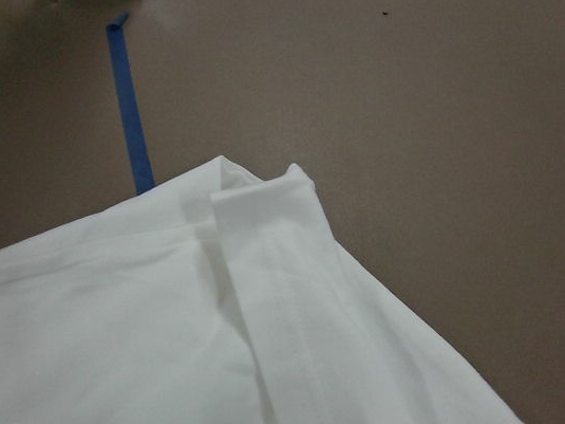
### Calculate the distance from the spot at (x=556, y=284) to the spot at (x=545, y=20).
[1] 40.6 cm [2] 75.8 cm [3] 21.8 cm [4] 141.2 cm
3

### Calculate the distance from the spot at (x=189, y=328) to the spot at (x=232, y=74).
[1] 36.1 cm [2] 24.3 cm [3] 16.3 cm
3

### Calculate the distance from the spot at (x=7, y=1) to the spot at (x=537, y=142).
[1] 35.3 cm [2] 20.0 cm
1

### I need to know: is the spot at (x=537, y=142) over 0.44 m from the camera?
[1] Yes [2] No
2

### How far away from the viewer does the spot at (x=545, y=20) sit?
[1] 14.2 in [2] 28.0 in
1

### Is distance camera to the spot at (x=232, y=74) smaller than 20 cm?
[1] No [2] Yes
1

